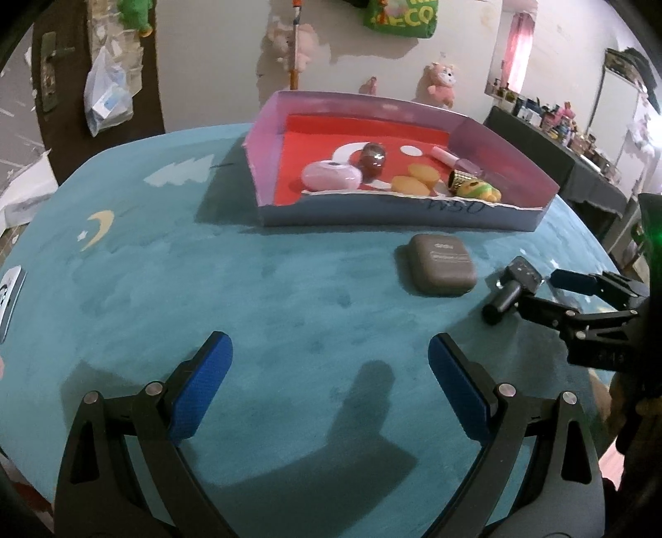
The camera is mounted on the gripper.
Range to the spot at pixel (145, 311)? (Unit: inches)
Roughly 5.3in from the viewpoint.

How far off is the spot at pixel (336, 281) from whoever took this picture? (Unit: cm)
That's 16.6cm.

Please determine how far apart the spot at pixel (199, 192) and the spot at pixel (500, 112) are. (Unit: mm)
1595mm or so.

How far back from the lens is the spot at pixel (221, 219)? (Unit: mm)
I'd say 199mm.

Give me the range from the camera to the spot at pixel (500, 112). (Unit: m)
The depth is 1.031m.

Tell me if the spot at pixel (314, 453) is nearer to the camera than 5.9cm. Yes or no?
no

